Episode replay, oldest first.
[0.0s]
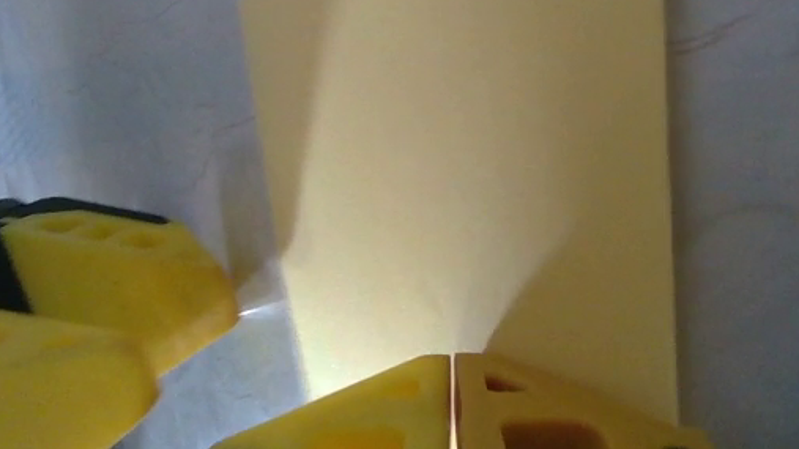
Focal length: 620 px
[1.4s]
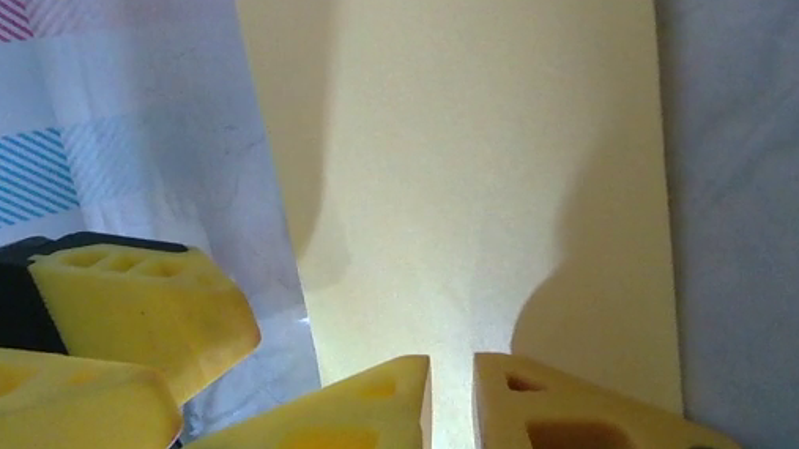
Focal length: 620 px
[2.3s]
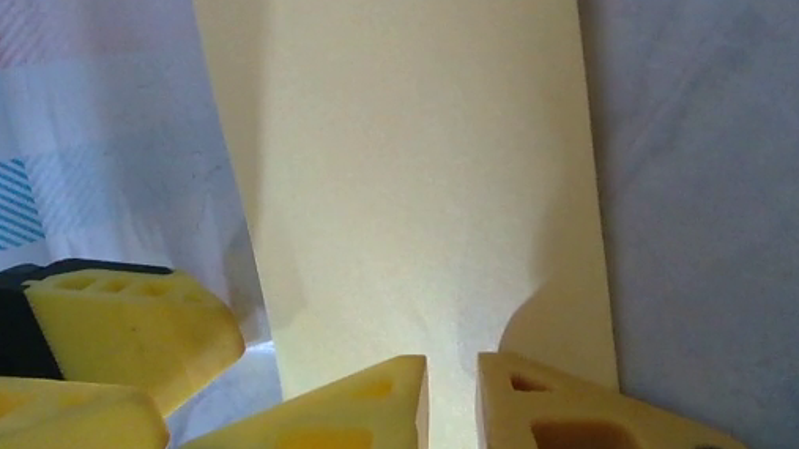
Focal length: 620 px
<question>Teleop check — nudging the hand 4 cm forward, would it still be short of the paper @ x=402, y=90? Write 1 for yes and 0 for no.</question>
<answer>0</answer>
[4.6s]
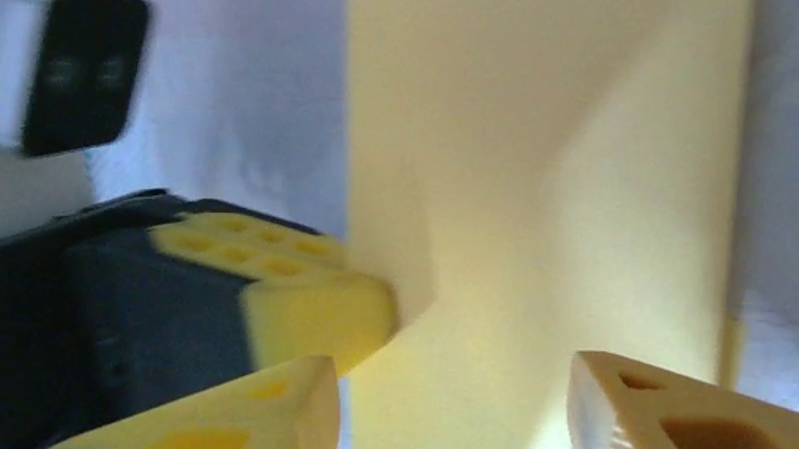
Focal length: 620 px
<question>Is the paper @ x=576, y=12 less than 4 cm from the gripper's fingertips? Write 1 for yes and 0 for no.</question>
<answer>0</answer>
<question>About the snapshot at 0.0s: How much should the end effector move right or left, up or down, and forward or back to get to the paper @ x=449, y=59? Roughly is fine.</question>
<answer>0 cm left / 5 cm up / 2 cm forward.</answer>
